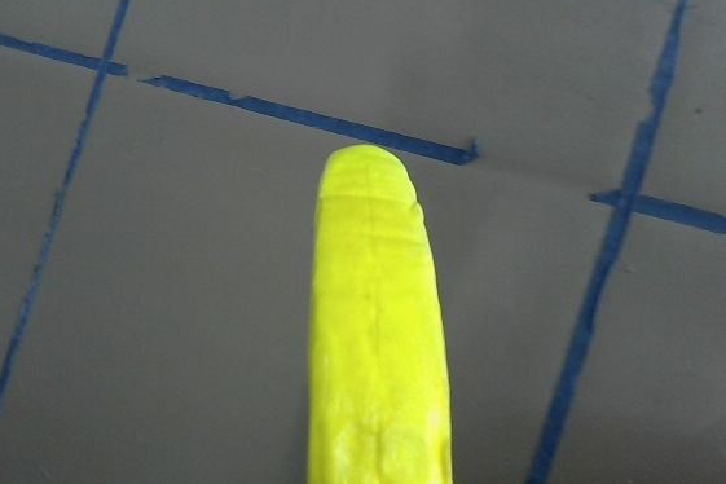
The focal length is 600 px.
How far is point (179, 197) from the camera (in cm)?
45.1
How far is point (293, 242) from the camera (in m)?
0.409
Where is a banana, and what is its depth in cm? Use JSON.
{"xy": [379, 385], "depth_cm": 11.3}
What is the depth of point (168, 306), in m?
0.442
